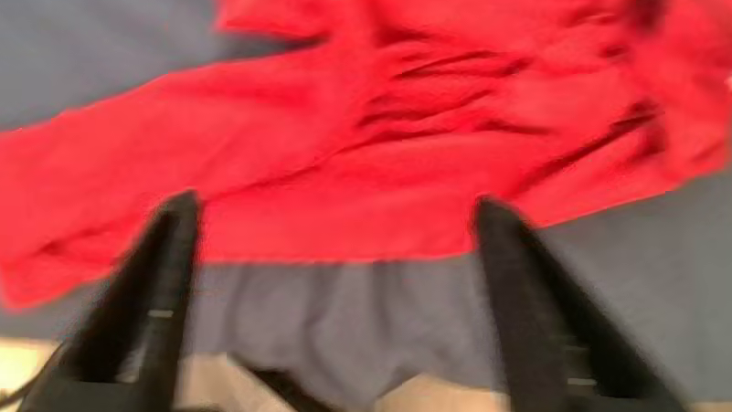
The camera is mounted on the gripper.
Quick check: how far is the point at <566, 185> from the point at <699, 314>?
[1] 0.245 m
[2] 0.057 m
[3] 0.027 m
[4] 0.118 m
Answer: 4
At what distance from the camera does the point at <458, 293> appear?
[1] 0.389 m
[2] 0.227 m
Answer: 1
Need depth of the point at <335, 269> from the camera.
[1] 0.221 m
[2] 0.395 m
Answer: 2
